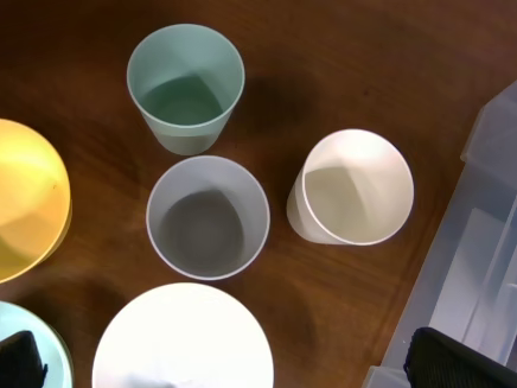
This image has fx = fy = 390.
Moving leftward in the image from the mint cup at <186, 88>, is the gripper heading away from or toward the cream cup at <352, 188>?
away from
I want a half-size crop that excludes the cream cup at <352, 188>. Which half do I discard, right or left?
right
